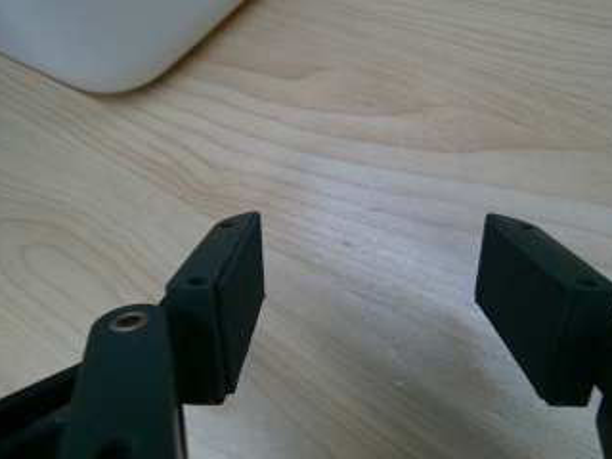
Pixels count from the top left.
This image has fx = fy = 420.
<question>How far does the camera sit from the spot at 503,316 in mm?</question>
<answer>88</answer>
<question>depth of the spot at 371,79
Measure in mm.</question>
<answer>175</answer>
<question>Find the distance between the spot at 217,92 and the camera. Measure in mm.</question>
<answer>187</answer>
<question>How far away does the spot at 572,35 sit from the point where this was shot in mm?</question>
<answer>166</answer>
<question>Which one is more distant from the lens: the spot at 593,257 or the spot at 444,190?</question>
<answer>spot at 444,190</answer>
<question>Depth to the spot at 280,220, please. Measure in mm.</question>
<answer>149</answer>
